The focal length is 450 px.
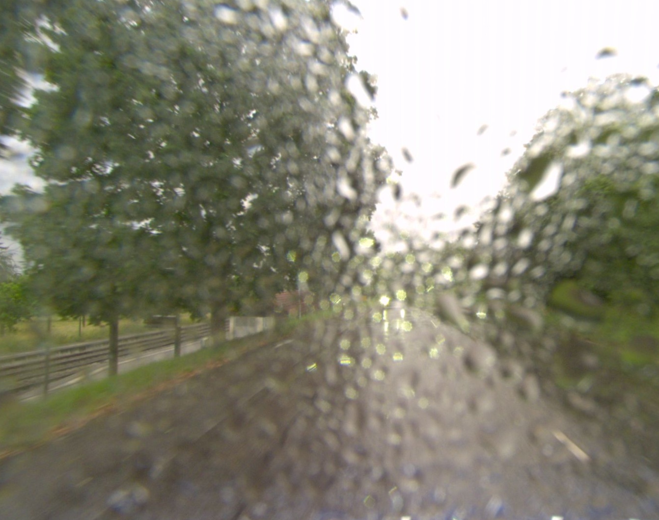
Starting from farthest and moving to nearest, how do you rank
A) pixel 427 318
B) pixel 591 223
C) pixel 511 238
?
pixel 427 318
pixel 511 238
pixel 591 223

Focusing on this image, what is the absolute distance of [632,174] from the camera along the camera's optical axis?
12.7 meters

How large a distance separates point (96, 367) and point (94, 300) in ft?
54.4

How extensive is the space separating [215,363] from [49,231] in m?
5.36

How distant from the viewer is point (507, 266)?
21892mm

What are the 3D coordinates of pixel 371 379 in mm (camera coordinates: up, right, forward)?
(-2126, 809, 7794)

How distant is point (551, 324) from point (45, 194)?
1555cm

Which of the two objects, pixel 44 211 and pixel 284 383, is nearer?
pixel 284 383

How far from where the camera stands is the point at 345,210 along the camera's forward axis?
13.6 m

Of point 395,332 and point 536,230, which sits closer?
point 395,332

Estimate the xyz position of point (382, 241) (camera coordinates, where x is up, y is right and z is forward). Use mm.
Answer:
(2154, 6890, 53910)

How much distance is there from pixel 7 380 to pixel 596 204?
28814 millimetres

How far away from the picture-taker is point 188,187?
9.93 metres

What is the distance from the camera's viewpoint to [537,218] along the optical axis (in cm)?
1613

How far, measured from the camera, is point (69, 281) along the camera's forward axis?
1293 cm

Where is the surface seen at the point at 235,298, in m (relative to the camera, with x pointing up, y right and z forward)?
(-1.43, -3.16, 16.97)

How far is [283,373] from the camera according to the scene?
8.21 m

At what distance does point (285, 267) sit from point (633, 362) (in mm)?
11703

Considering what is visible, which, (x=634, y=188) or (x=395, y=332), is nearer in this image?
(x=634, y=188)

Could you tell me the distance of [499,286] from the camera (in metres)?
27.2

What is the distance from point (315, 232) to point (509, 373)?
22.8 feet

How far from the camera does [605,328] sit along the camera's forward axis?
11.3 meters

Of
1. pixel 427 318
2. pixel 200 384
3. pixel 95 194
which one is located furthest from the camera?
pixel 427 318
